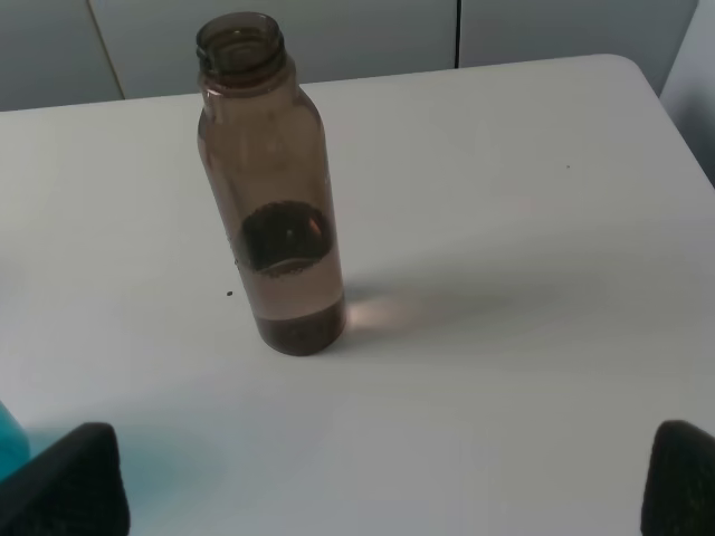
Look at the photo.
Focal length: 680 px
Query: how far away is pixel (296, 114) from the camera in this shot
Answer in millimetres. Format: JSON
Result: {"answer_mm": 309}
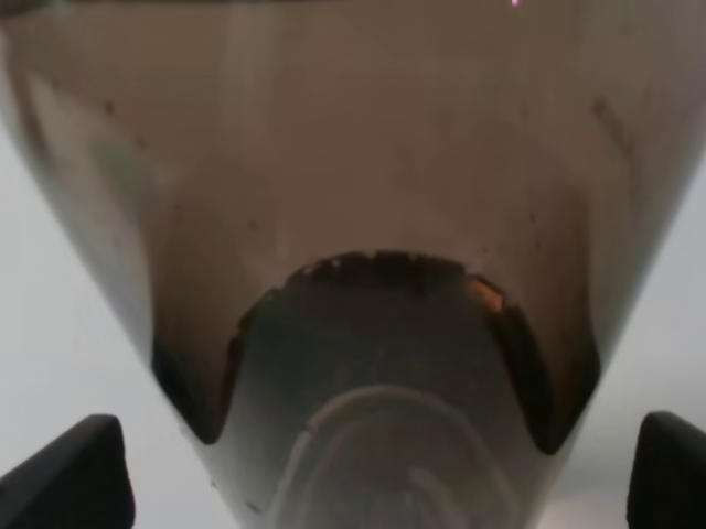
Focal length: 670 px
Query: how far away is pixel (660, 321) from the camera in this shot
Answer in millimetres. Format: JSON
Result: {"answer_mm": 224}
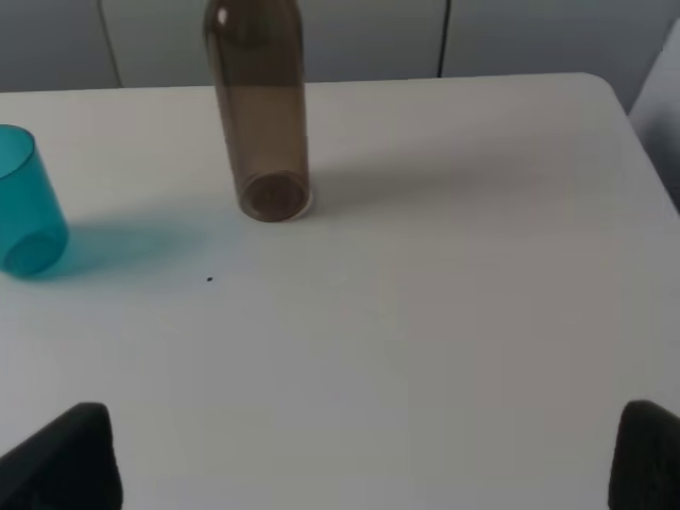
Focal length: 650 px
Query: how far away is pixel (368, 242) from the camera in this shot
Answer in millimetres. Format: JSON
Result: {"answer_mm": 501}
